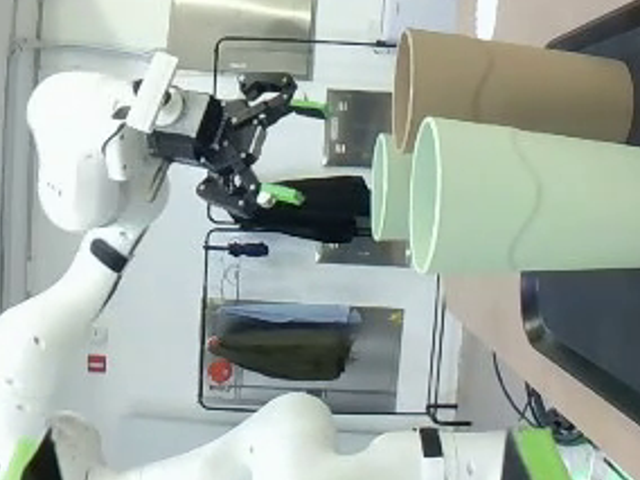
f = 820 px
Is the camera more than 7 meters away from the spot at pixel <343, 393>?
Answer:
No
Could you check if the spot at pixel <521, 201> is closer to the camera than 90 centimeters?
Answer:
Yes
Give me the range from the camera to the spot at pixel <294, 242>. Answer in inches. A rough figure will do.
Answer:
Around 168 inches
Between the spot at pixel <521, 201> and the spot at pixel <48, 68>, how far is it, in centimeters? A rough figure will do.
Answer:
Around 444 centimeters
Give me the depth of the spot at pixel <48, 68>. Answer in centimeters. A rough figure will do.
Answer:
Around 442 centimeters
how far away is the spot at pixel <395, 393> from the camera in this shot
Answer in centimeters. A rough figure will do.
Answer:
Around 428 centimeters
